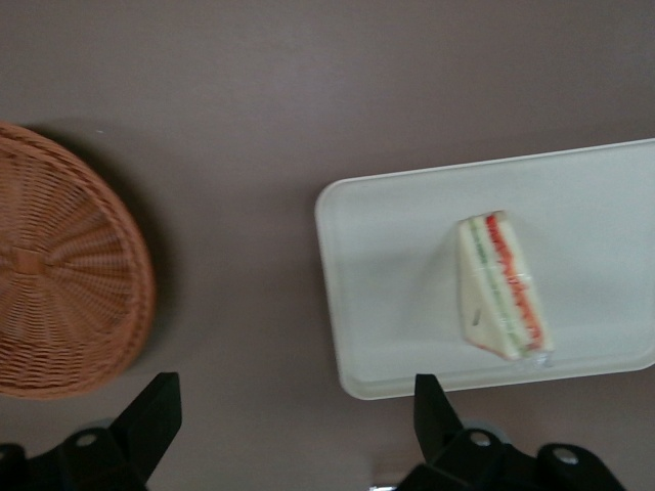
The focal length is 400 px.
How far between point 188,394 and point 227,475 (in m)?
0.14

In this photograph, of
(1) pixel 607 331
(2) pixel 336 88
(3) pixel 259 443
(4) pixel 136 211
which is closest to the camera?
(2) pixel 336 88

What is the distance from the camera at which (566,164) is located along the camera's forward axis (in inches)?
15.62

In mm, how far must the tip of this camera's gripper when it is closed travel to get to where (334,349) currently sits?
312

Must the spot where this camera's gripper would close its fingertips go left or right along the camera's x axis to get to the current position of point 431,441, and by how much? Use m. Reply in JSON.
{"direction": "right", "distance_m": 0.043}

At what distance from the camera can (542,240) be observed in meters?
0.42

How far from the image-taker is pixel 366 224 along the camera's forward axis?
42.0 centimetres

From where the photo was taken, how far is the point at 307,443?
1.681ft

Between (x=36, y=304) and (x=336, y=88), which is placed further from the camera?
(x=36, y=304)

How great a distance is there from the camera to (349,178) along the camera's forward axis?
1.333 feet

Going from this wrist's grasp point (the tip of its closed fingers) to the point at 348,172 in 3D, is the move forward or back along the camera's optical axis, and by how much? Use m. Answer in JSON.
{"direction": "forward", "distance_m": 0.241}

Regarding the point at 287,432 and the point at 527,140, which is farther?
the point at 287,432

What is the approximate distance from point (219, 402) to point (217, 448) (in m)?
0.07

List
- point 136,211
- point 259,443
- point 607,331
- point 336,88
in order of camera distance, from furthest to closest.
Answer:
point 259,443
point 607,331
point 136,211
point 336,88

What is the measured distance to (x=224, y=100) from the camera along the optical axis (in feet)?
1.26

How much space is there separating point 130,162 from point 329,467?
0.45m

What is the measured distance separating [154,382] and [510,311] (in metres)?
0.29

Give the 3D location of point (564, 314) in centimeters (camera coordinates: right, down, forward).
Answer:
(26.7, 7.3, 44.9)

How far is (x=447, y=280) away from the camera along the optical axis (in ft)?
1.44

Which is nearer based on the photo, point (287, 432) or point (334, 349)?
point (334, 349)

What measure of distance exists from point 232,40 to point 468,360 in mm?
427

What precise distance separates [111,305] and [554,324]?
1.645 ft

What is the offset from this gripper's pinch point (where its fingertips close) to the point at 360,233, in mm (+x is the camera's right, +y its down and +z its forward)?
(45, -71, 259)

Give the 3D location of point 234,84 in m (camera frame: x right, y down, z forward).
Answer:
(-0.092, -0.160, 0.381)

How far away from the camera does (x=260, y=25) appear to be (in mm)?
365

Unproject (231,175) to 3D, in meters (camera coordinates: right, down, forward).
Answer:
(-0.101, -0.078, 0.408)

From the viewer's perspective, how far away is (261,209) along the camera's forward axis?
0.42 metres
